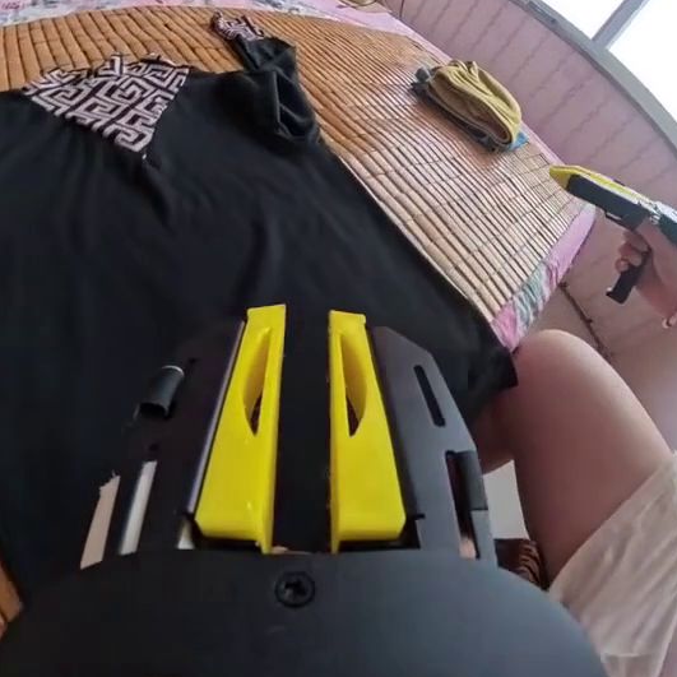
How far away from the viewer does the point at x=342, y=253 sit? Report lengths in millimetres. 370 mm
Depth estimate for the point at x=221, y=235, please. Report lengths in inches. 12.3 in
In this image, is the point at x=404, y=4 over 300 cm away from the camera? no
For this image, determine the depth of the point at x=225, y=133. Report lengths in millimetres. 382 mm
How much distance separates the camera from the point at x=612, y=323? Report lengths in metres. 1.678 m
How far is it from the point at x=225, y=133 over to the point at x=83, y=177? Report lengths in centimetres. 18.6 cm
